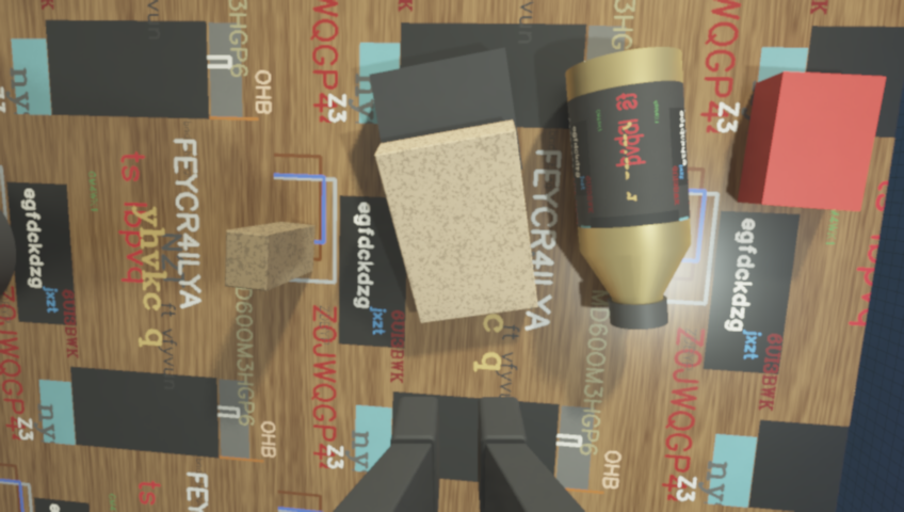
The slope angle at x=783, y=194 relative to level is 0 deg.
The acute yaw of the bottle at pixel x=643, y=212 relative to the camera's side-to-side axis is 84 deg.
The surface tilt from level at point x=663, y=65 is 27 deg.
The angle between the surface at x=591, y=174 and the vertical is 37 deg.
